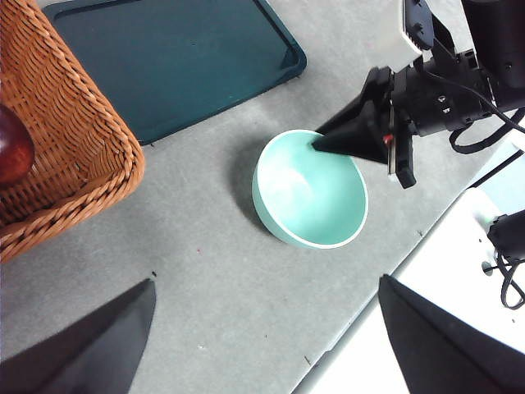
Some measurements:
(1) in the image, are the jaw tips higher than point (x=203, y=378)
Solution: yes
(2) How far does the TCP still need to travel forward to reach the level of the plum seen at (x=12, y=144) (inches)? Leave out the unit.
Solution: 5.5
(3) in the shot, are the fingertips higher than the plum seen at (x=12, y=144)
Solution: no
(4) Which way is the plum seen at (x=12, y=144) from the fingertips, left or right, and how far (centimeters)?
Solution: left: 17.0
